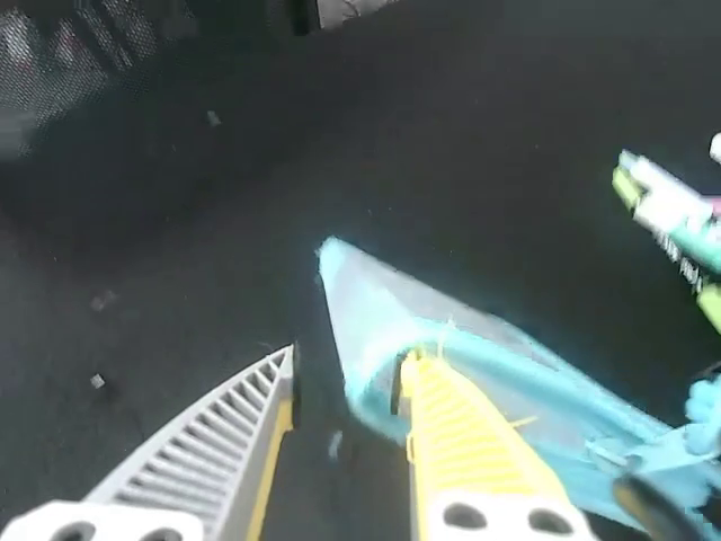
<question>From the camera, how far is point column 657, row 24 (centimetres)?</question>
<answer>42.4 centimetres</answer>
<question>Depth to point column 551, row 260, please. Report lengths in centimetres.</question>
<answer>35.9 centimetres</answer>
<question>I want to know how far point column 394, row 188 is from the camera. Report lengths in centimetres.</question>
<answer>41.1 centimetres</answer>
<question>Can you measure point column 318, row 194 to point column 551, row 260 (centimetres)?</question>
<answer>18.8 centimetres</answer>
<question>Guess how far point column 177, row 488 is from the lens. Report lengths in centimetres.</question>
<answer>8.2 centimetres</answer>
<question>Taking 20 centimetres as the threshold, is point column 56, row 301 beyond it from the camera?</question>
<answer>yes</answer>
